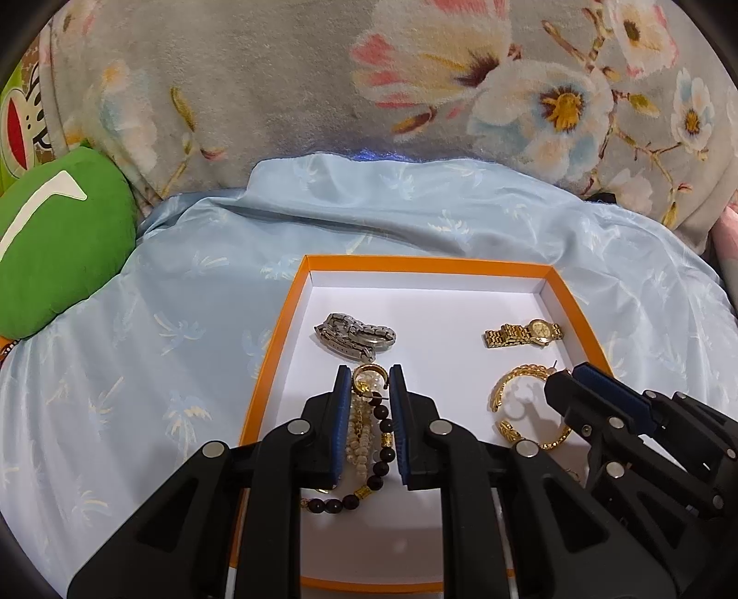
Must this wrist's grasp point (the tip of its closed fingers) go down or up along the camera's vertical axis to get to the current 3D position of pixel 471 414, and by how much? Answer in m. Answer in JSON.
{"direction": "down", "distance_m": 0.032}

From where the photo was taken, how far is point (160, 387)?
15.0 centimetres

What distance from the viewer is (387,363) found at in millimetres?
175

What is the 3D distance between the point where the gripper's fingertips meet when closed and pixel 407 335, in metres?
0.068

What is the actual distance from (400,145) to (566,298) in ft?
0.824

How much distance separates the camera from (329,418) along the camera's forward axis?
0.084m

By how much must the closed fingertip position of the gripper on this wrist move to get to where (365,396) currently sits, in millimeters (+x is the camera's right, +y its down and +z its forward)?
(-2, 17, 14)

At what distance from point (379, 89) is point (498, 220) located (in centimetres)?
19.2

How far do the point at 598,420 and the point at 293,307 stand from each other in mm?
182

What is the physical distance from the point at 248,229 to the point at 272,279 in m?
0.077

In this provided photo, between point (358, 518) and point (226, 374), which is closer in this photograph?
point (358, 518)

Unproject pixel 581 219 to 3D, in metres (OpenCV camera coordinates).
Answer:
(0.240, -0.090, 0.244)

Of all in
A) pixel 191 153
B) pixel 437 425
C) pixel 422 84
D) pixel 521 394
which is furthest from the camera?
pixel 191 153

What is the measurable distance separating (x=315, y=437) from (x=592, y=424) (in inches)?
4.11

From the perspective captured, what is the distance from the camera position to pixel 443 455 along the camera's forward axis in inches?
2.72

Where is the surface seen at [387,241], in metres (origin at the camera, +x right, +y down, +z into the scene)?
(0.017, -0.053, 0.258)

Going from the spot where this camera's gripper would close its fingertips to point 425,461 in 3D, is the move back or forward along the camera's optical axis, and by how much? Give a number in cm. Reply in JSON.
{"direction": "back", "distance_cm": 6.3}

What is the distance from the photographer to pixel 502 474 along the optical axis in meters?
0.062

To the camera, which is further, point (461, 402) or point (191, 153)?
point (191, 153)

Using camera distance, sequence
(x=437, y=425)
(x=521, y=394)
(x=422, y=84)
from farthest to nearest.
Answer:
(x=422, y=84), (x=521, y=394), (x=437, y=425)

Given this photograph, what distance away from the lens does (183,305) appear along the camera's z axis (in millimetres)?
205

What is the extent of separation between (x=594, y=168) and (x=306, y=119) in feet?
1.364

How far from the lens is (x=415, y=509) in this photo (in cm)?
10.8

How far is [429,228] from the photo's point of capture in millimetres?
244

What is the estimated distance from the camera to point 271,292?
22.8 cm

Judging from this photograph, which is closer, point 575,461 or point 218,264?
point 575,461

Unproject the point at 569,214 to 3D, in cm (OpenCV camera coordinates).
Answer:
(22.7, -9.6, 25.2)
